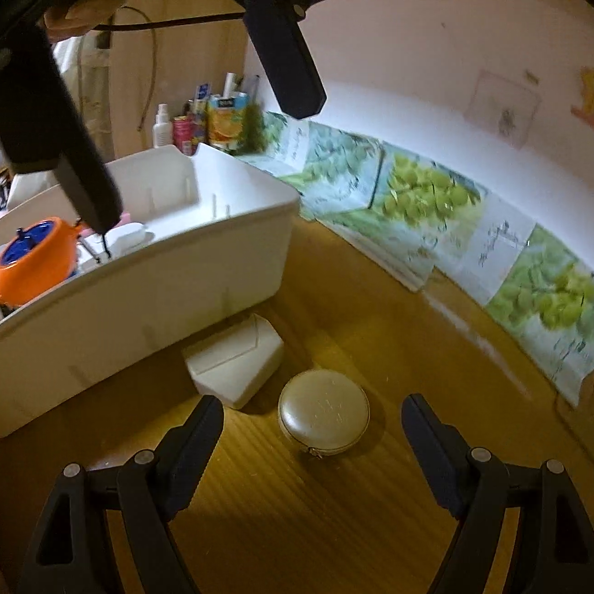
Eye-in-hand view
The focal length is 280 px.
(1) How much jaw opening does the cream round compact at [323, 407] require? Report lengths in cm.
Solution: around 5.2 centimetres
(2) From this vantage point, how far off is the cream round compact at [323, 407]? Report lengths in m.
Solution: around 0.154 metres
